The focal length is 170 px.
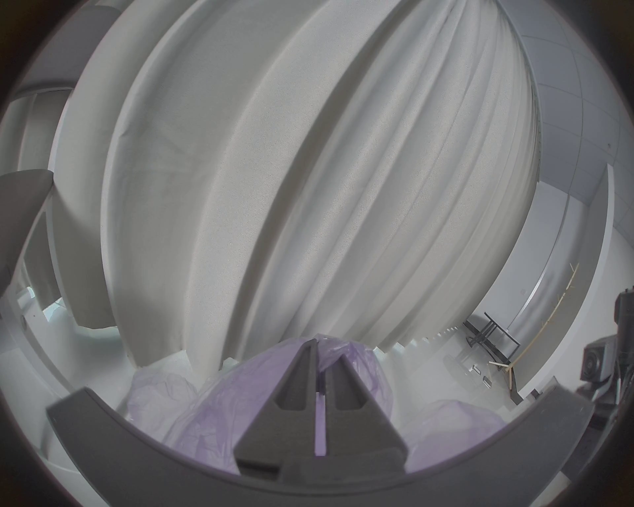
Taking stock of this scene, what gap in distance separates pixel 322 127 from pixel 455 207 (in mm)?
509

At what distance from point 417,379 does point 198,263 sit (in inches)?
43.18

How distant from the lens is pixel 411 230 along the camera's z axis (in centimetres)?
41.5

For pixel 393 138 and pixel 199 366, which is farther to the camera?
pixel 199 366

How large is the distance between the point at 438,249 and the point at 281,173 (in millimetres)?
555

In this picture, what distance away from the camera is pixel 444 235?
49.0 cm

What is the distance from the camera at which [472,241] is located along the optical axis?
0.568 m

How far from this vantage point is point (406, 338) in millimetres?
801

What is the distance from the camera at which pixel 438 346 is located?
3.493ft

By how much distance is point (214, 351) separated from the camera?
0.305 m

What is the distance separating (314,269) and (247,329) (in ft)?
0.740

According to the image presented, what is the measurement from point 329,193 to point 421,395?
3.353ft

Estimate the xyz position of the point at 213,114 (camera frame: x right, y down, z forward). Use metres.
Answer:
(-0.159, -0.216, 0.192)

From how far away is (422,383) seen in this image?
2.274 ft

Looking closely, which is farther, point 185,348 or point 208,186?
point 185,348

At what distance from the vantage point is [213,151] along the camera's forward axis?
0.742 feet

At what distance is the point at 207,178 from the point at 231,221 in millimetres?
100

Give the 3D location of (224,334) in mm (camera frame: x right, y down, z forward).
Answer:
(-176, 152, 284)

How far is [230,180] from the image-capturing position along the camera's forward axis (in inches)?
8.54

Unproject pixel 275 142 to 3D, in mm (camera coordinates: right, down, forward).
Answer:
(-53, -143, 191)

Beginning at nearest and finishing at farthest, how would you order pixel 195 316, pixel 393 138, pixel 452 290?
pixel 393 138
pixel 195 316
pixel 452 290

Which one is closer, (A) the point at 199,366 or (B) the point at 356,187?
(B) the point at 356,187

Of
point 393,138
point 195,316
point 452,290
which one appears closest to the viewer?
point 393,138
